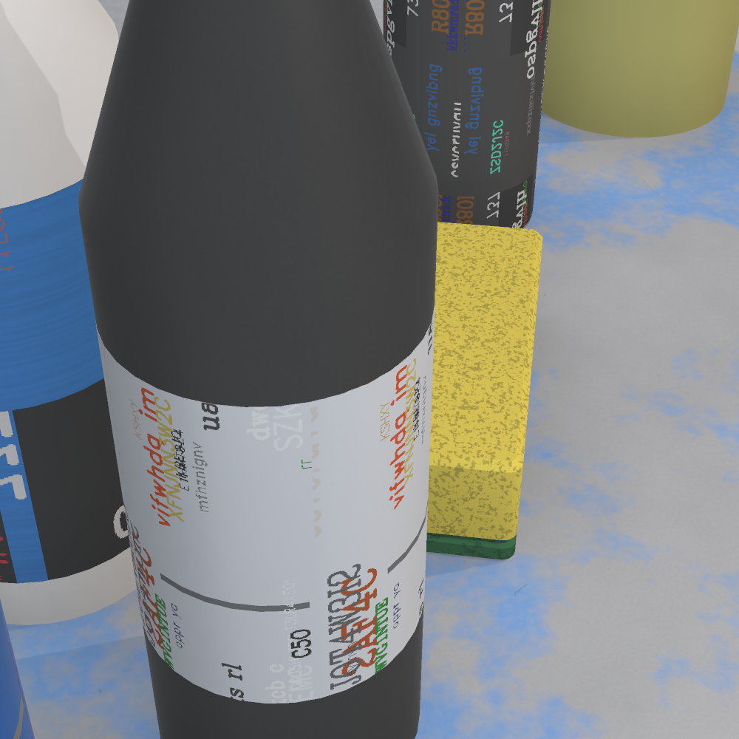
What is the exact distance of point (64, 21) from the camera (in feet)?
0.85

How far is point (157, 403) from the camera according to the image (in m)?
0.22

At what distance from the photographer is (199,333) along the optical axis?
210mm

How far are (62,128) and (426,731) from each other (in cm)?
15.4

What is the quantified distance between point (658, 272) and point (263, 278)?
0.901 ft

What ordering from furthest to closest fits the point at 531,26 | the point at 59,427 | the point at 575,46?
1. the point at 575,46
2. the point at 531,26
3. the point at 59,427

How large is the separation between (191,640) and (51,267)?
80 mm

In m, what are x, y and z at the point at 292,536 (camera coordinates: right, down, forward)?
(-0.013, 0.029, 0.236)

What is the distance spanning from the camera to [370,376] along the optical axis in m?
0.22

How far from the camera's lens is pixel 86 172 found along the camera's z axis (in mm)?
220

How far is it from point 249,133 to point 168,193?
1.6cm

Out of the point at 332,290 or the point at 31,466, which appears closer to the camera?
the point at 332,290

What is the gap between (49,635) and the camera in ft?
1.08

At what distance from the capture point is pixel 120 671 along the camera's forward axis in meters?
0.32

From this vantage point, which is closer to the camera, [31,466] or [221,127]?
[221,127]

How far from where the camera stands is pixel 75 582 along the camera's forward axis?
0.33 meters

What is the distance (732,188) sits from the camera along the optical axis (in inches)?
19.51

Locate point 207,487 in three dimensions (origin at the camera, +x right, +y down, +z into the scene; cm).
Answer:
(-2.8, 2.0, 23.0)

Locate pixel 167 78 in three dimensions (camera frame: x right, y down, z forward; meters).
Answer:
(-0.029, -0.042, 0.196)

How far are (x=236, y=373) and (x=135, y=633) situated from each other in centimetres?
13.7

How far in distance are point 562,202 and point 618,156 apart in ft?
0.14

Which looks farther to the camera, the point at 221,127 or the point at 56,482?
the point at 56,482

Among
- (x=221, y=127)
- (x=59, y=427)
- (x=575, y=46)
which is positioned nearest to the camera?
(x=221, y=127)
